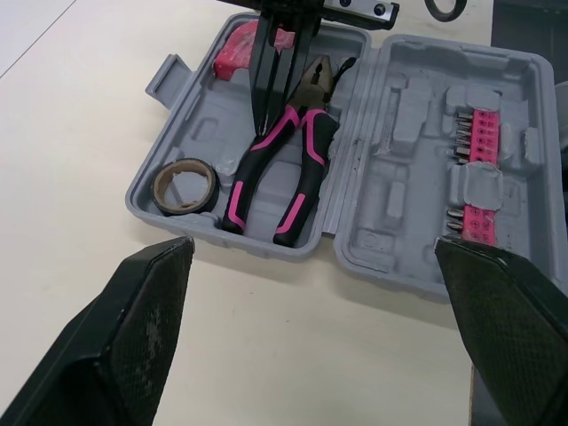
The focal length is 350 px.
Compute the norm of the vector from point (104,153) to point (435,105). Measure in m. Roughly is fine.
Around 0.24 m, point to point.
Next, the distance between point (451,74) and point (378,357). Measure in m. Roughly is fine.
Looks like 0.21 m.
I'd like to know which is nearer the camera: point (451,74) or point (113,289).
Pretty sure it's point (113,289).
